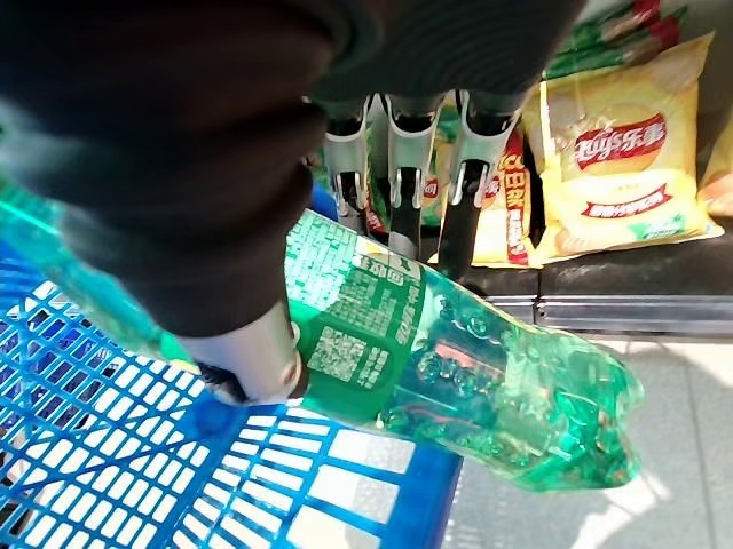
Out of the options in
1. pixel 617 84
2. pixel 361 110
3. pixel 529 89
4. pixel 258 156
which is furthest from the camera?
pixel 617 84

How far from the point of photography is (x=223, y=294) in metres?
0.068

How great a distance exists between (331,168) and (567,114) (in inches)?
17.87

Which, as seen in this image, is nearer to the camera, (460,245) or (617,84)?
(460,245)

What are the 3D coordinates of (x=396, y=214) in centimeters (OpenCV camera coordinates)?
(2.4, -3.9, 18.1)

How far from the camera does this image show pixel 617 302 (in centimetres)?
46.5

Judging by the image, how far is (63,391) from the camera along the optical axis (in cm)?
28.0

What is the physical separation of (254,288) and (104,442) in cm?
31.0

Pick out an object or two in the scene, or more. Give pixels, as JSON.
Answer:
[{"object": "green plastic bottle", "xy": [458, 356]}]

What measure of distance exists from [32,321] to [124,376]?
0.078 m

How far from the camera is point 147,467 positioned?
0.297 meters

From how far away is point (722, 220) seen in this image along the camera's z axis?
1.433 ft

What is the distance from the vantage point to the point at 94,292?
0.120m

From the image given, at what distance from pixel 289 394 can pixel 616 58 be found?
0.568 metres

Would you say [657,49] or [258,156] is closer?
[258,156]

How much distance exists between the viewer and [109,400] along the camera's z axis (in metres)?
0.301

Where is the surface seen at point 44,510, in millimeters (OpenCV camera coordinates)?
(-212, 152, 249)

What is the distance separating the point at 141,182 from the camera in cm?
4.7
